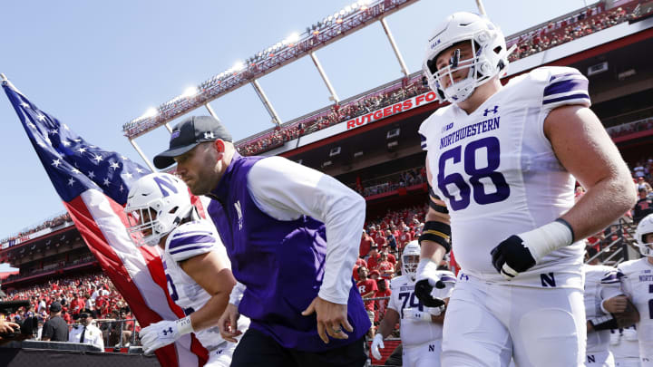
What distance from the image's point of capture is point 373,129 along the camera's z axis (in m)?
23.2

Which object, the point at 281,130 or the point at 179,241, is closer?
the point at 179,241

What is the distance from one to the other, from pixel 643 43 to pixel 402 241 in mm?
11231

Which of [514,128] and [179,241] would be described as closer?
[514,128]

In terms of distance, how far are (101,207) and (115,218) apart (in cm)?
25

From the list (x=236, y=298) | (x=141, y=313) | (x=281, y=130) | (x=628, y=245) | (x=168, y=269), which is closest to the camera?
(x=236, y=298)

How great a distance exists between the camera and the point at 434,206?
102 inches

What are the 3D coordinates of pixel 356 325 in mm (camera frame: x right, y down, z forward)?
(131, 615, 2064)

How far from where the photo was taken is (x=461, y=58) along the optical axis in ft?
7.17

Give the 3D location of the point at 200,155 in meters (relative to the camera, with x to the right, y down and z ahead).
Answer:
(-0.61, -0.14, 2.31)

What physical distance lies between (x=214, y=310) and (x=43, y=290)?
1671 inches

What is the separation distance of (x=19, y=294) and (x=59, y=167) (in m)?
43.3

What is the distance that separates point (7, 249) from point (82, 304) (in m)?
33.9

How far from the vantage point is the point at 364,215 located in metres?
2.01

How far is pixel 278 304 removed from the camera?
2.03 metres

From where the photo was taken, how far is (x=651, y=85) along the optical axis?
1817 centimetres

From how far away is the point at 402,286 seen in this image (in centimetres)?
520

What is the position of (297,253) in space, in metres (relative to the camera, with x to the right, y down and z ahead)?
(-0.12, 0.30, 2.05)

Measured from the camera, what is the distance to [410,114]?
69.2ft

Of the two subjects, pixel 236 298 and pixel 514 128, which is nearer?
pixel 514 128

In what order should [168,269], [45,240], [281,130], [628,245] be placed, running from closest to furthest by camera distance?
1. [168,269]
2. [628,245]
3. [281,130]
4. [45,240]

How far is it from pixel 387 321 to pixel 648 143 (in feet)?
56.1

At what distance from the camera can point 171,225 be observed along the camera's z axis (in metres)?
3.33
